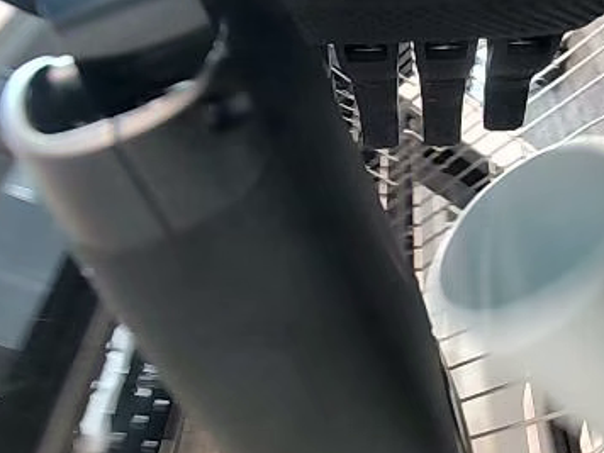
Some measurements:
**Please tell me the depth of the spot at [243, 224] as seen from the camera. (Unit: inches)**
2.2 in.

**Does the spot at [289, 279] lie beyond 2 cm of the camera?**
Yes.

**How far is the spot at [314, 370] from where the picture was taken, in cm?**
6.4 cm.

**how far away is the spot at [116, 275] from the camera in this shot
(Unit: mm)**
58 mm.

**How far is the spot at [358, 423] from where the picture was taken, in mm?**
69 mm.

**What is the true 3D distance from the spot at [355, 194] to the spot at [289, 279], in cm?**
1.3 cm.

